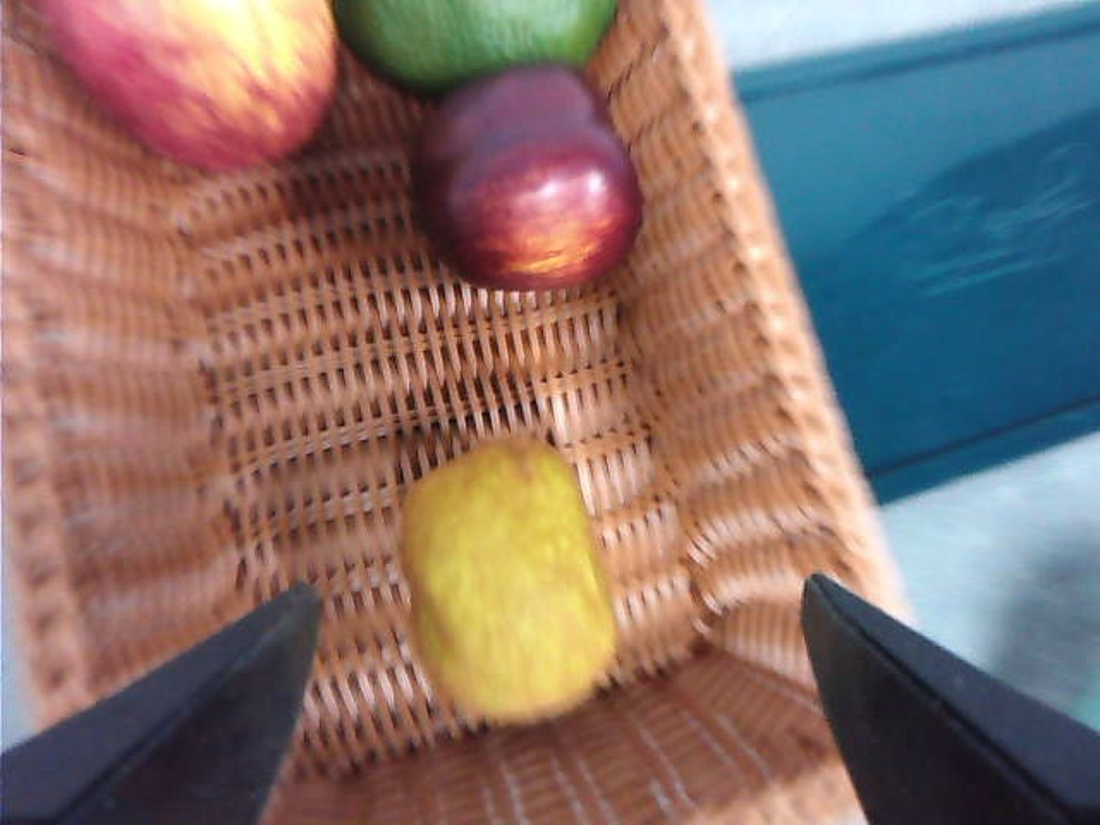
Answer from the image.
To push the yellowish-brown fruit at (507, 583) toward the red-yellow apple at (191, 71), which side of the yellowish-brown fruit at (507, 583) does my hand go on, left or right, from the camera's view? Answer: right
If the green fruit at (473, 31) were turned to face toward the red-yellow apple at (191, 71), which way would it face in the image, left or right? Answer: left
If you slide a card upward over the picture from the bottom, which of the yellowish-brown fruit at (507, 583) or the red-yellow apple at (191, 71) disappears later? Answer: the red-yellow apple
